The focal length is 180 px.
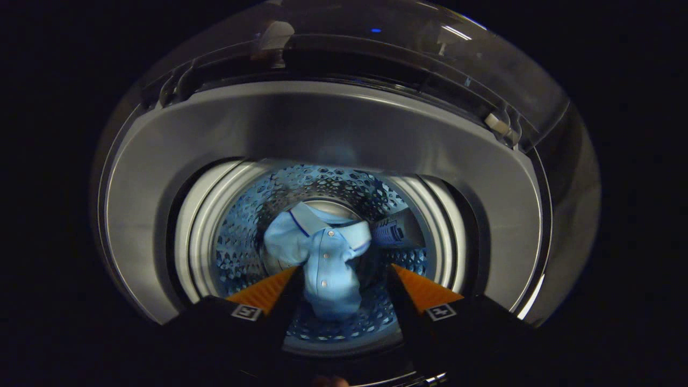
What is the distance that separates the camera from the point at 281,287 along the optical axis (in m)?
0.108
